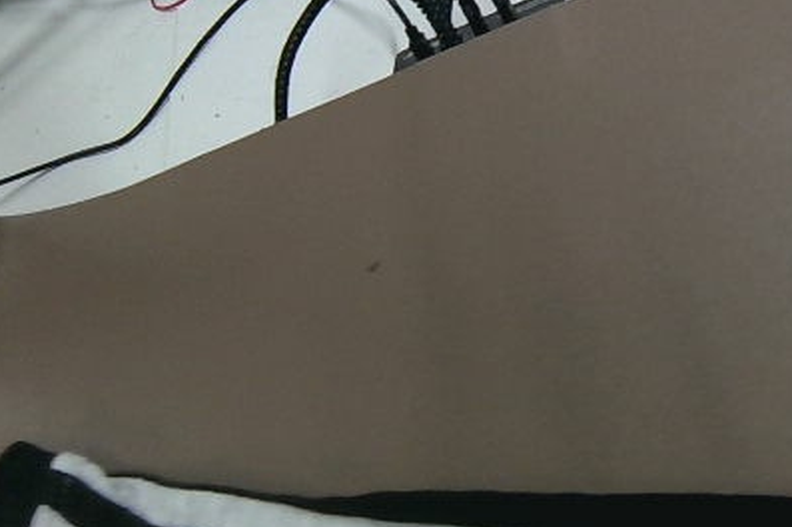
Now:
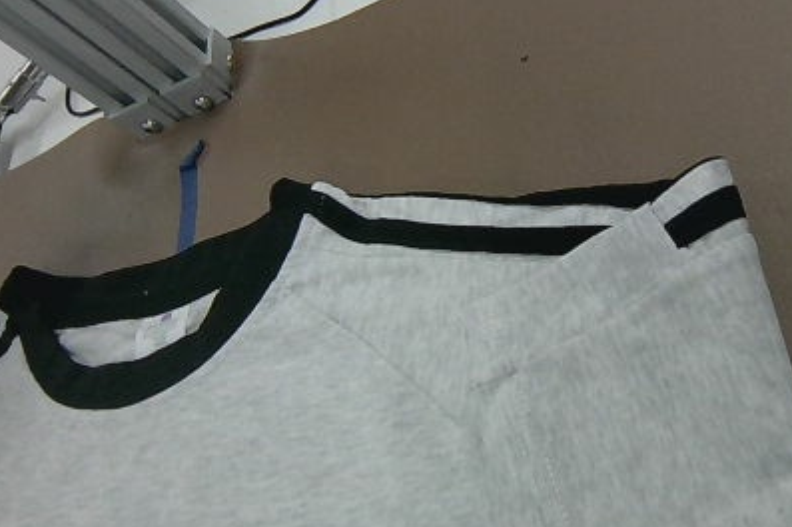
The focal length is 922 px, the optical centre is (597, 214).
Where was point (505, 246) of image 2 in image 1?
out of view
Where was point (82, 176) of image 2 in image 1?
out of view
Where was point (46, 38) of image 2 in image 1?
out of view
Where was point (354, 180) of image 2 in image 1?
[122, 445]
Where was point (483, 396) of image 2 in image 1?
out of view
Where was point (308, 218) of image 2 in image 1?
[45, 512]
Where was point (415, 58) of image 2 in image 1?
[226, 256]
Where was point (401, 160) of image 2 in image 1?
[193, 417]
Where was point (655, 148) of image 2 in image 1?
[555, 430]
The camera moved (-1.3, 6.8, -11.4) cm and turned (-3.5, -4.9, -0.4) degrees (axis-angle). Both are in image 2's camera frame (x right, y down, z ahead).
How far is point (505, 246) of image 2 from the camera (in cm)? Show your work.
In image 1: out of view, so can't triangulate
Depth ≈ 36.2 cm
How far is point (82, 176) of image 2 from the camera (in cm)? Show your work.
In image 1: out of view, so can't triangulate
Depth ≈ 49.5 cm
